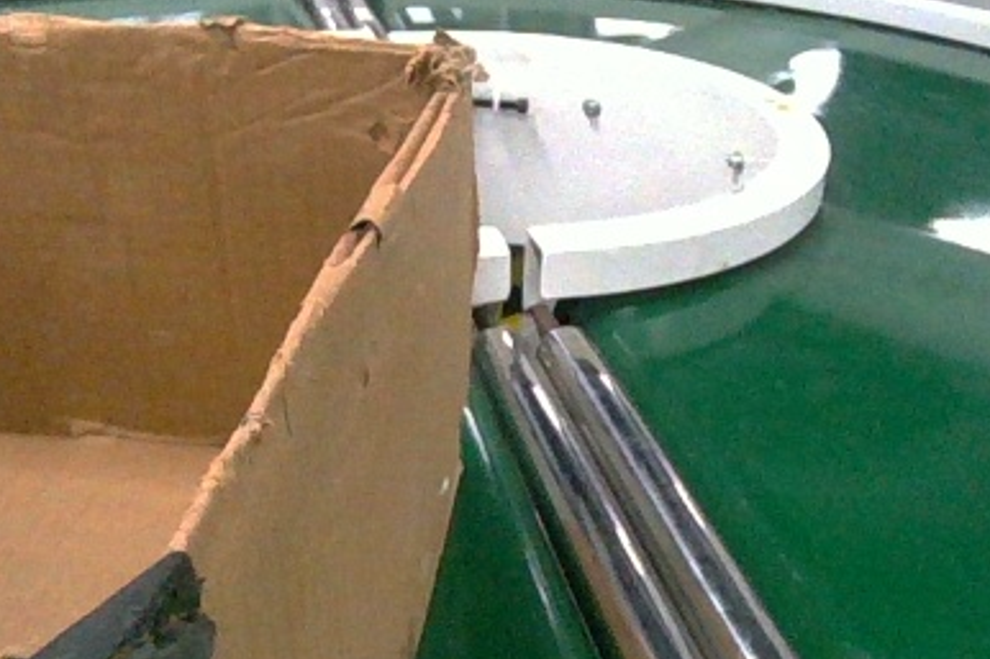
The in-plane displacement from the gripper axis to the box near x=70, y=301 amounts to 0.217 m to the left and 0.132 m down.
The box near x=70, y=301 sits 0.409 m from the gripper's fingertips.
